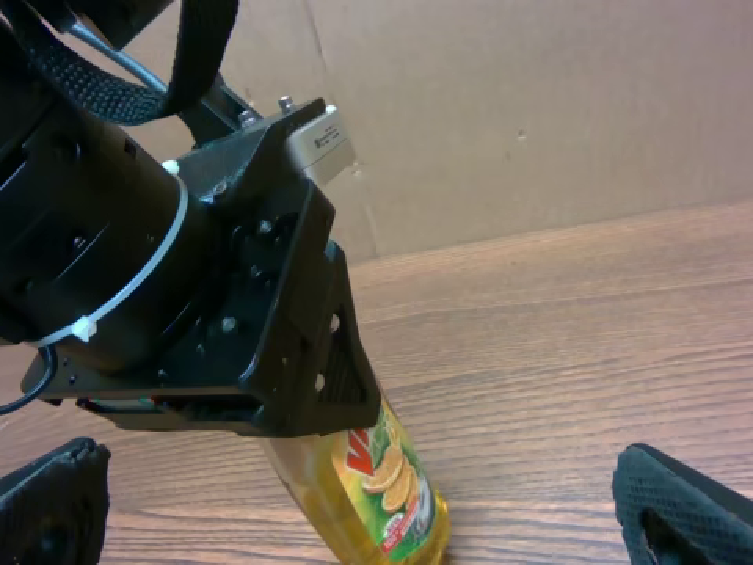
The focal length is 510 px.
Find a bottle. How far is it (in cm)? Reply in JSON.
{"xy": [367, 496], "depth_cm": 20.1}
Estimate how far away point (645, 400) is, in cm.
33.1
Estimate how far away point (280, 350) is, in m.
0.12
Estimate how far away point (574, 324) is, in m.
0.42
